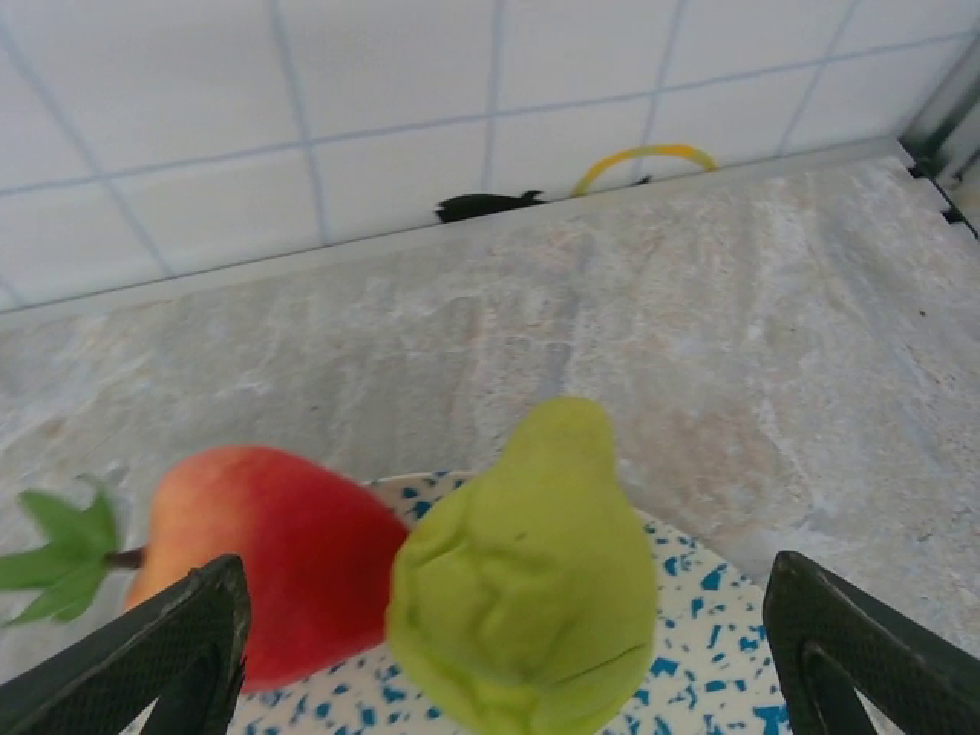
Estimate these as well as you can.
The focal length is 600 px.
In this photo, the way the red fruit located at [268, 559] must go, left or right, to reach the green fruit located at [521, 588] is right.
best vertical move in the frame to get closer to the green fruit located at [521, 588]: down
